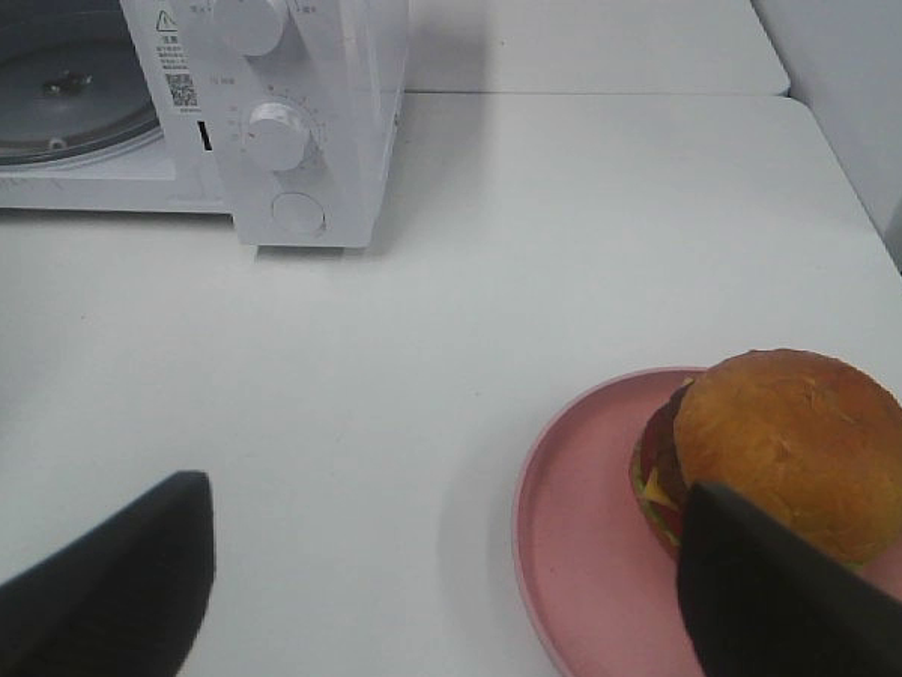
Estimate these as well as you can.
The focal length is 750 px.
The burger @ (793, 449) is on the left or the right of the end effector?
=> right
Estimate depth: the pink plate @ (582, 519). [cm] Digits only.
=> 37.3
How far is the pink plate @ (582, 519) displaced sideways from the gripper fingers? [cm] Digits only. Positive means right.
=> 6.7
depth of the burger @ (793, 449)
[cm] Digits only.
=> 29.6
